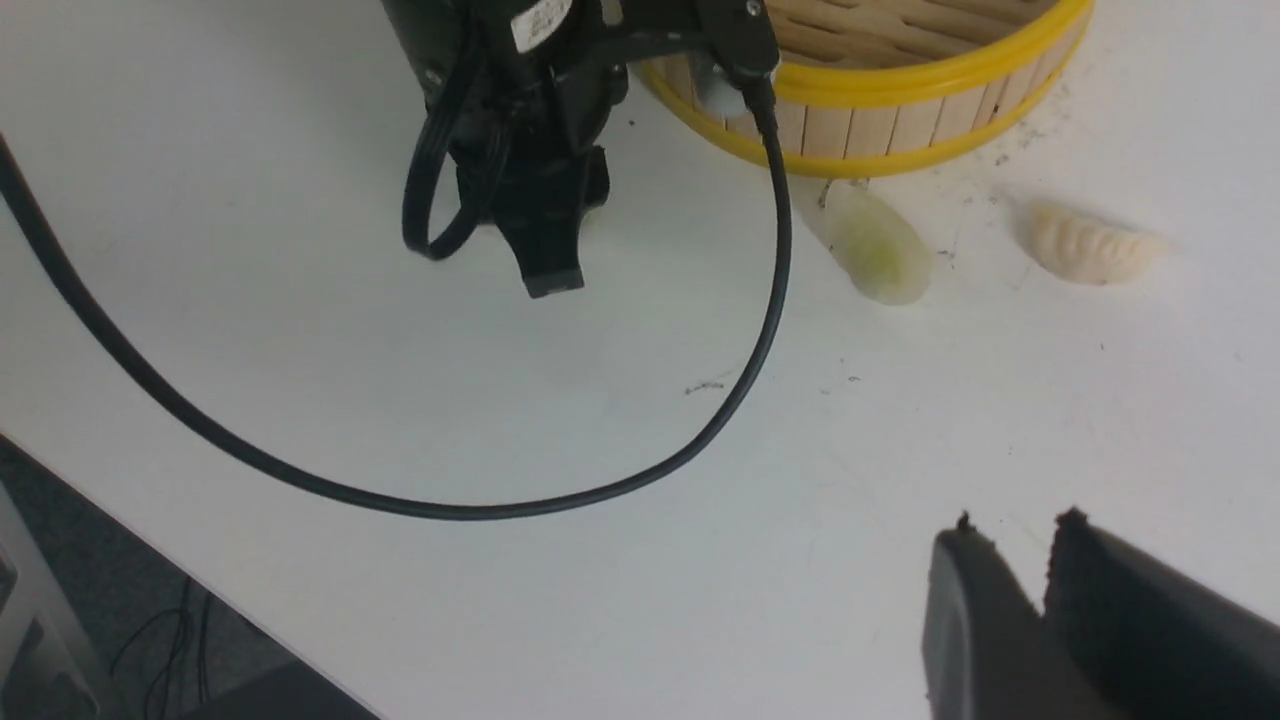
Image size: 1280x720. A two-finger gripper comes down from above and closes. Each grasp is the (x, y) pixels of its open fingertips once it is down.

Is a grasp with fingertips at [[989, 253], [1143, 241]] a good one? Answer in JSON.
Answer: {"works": false, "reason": "finger_hits_object"}

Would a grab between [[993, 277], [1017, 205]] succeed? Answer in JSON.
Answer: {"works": false, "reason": "slips"}

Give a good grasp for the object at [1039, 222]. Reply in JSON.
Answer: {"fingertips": [[1049, 294], [1130, 220]]}

